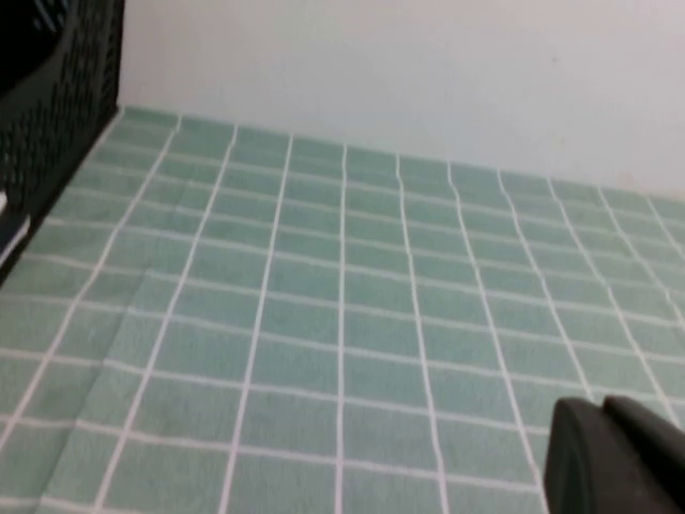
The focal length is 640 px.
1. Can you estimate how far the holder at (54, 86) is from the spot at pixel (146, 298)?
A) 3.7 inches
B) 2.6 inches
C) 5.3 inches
C
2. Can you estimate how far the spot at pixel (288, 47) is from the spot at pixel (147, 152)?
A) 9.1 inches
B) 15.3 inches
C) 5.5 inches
C
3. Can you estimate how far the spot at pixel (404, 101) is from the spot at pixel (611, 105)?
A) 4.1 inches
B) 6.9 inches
B
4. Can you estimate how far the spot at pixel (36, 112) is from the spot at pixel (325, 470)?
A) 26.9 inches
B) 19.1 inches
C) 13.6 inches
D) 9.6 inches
D
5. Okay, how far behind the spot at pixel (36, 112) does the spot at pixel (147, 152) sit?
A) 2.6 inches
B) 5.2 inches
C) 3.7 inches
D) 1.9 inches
B
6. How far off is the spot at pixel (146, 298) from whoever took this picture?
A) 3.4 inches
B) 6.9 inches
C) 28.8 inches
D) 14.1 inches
D
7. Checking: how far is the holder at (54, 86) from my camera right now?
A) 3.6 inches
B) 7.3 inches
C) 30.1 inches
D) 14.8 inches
D
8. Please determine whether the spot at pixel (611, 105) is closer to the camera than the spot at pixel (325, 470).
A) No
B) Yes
A
